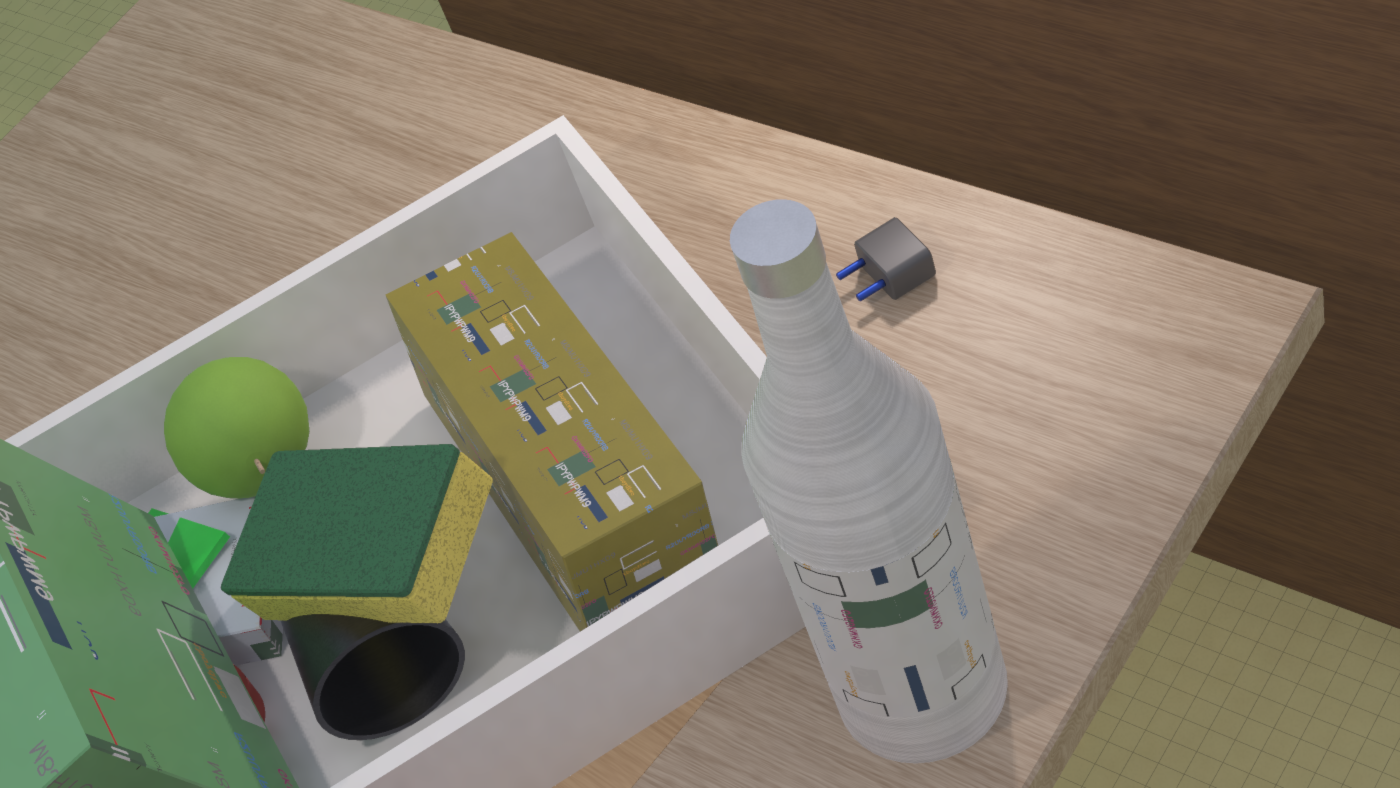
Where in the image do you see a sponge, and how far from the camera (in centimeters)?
(359, 533), 96.4 centimeters

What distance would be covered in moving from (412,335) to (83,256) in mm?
322

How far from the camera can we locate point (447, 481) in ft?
3.14

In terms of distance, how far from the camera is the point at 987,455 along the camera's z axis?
3.407 ft

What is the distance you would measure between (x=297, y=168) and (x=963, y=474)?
47.3 cm

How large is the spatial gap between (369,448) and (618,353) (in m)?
0.18

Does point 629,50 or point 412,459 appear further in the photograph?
point 629,50

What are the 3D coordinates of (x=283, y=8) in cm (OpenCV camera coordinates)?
(-26.3, -24.3, 138.8)

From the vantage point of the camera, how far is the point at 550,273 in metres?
1.18

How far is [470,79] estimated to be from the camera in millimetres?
1300

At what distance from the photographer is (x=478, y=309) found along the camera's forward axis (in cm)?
106.4

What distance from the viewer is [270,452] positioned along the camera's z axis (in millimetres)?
1071

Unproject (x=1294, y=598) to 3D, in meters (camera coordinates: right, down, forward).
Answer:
(0.443, 0.153, 1.639)

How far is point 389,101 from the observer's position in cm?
130.6

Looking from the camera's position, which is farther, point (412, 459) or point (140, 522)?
point (140, 522)

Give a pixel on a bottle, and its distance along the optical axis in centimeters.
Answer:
(863, 508), 80.4 centimeters

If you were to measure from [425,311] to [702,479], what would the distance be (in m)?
0.16

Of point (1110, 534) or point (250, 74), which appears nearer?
point (1110, 534)

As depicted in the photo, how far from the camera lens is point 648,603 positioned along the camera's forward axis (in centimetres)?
94.0
